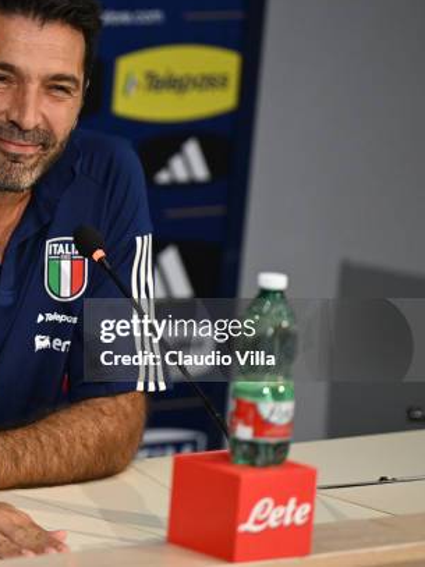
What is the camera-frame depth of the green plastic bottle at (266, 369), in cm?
498.8
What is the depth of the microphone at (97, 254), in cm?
521.0
